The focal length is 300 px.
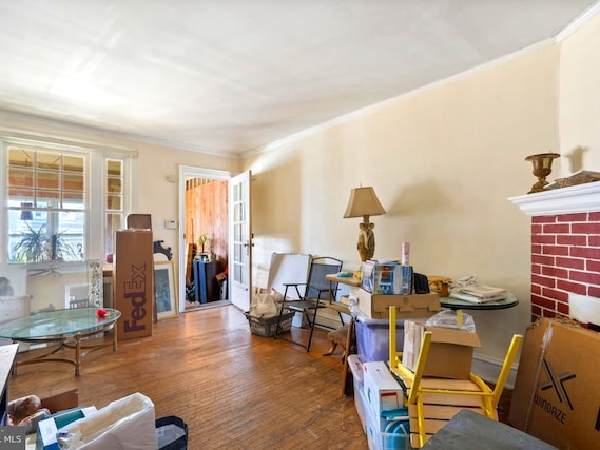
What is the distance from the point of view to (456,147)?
2.52 metres

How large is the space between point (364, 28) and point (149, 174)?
3368mm

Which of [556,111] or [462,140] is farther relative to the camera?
[462,140]

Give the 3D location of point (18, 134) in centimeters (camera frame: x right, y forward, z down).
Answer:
(-309, 315, -99)

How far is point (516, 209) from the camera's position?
7.23 ft

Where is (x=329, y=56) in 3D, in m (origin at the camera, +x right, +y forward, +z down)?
(0.21, 2.19, -1.24)

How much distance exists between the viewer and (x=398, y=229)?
291 cm

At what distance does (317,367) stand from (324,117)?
2.63 metres

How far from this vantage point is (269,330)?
3.29 meters

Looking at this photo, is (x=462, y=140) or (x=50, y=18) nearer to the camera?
(x=50, y=18)

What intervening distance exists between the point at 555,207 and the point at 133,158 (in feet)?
14.5

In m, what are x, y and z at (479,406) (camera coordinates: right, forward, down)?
(0.83, 1.42, 0.85)

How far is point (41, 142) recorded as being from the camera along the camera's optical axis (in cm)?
330

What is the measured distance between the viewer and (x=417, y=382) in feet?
4.42

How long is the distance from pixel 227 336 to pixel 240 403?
1.35m

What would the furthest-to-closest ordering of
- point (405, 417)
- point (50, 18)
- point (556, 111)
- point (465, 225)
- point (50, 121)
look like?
1. point (50, 121)
2. point (465, 225)
3. point (556, 111)
4. point (50, 18)
5. point (405, 417)

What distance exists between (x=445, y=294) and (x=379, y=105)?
195 centimetres

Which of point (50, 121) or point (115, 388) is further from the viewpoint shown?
point (50, 121)

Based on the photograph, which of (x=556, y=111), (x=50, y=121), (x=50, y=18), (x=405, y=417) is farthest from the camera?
(x=50, y=121)

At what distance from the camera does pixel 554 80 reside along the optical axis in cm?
206

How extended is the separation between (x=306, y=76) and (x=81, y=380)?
10.1 feet

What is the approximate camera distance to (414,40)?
2028 millimetres

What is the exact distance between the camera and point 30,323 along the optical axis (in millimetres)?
2525
